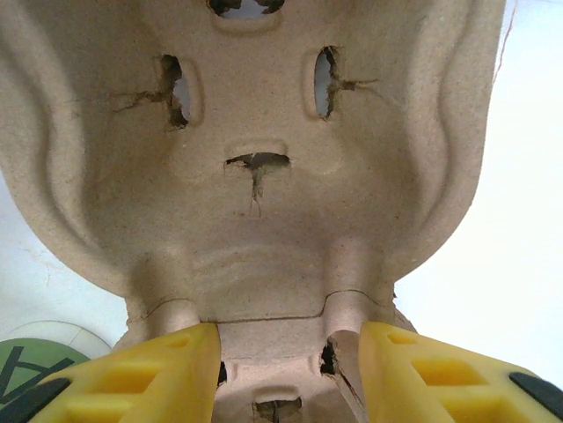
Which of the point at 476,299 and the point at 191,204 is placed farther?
the point at 476,299

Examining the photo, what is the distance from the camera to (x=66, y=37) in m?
0.070

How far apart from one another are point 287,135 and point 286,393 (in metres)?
0.118

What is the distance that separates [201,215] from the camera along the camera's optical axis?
0.107 meters

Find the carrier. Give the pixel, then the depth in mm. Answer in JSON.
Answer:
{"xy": [254, 159], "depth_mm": 115}

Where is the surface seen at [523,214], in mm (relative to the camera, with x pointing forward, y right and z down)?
(149, 105, 2)

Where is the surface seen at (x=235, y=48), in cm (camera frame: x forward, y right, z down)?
(10.4, -1.4, -4.9)

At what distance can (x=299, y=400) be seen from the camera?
162 mm

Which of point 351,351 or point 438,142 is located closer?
point 438,142

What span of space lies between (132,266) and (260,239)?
3.6 cm

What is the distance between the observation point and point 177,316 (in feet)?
0.324

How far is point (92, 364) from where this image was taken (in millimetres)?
69

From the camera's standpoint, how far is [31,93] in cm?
6.7

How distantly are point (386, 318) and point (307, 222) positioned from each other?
36mm

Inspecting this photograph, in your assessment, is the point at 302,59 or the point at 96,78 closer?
the point at 96,78

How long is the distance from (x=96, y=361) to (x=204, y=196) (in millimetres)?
55

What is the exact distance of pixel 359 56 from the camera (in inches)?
3.94

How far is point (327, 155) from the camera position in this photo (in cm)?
11.5
